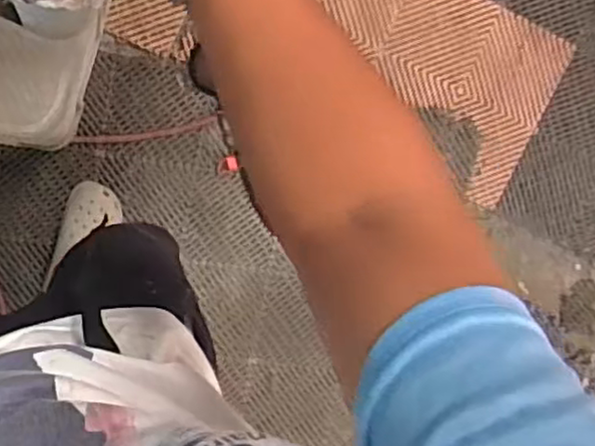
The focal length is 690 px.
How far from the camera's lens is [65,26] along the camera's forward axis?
0.934 metres

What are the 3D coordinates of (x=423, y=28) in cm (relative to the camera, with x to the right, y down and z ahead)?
(25.4, -41.6, 151.4)

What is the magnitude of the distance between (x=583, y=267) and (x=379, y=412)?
1583 mm

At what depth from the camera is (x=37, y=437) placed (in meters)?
0.366

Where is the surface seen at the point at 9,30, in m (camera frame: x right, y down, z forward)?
(-0.424, -0.285, 0.932)

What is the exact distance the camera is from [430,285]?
337mm

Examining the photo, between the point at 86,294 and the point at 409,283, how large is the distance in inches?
12.78

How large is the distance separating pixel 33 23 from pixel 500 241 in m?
1.173

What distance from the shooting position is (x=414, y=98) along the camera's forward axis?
5.104 ft

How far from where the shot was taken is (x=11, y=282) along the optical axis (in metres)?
1.328

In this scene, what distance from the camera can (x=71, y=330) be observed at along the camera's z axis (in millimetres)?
565

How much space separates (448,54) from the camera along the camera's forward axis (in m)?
1.554

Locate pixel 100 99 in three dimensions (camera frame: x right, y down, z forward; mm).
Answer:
(-392, -246, 1304)

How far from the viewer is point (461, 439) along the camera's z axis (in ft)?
0.850

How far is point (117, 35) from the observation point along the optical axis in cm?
131.5
